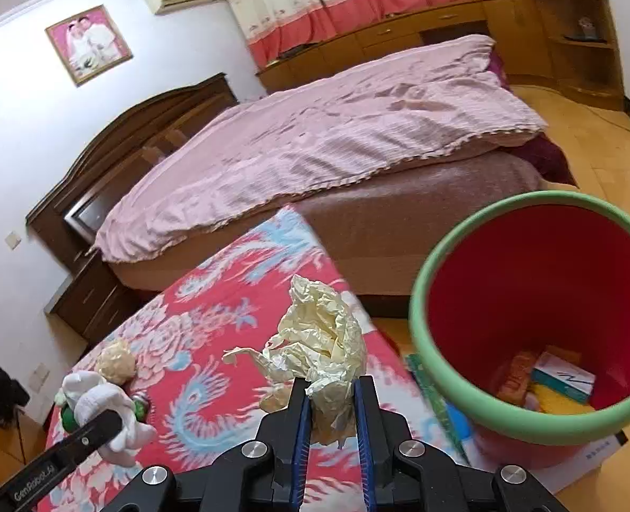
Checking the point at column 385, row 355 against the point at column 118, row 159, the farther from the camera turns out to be the point at column 118, row 159.
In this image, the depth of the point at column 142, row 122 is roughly 2.06 m.
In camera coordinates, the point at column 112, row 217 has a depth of 1.63 m.
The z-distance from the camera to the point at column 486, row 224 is 0.30 m.
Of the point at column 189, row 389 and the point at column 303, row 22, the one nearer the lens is the point at column 189, row 389.
